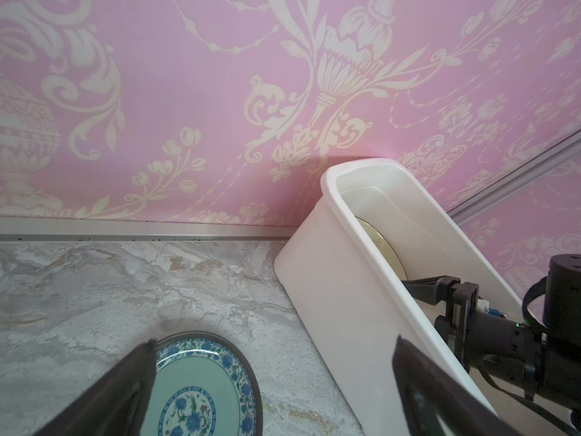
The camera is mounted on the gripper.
How far into the scene is the point at (325,194), counting from the camera?
A) 5.8 inches
B) 10.4 inches

B) 10.4 inches

Farther one, the point at (367,226) or the point at (538,171)?
A) the point at (367,226)
B) the point at (538,171)

B) the point at (538,171)

The point at (17,324) vs the point at (483,75), which is nearer the lens?
A) the point at (483,75)
B) the point at (17,324)

B) the point at (17,324)

Work out how far the point at (193,360) is from the camera's viewpoint.
A) 22.6 inches
B) 10.4 inches
C) 49.1 inches
D) 4.8 inches

B) 10.4 inches

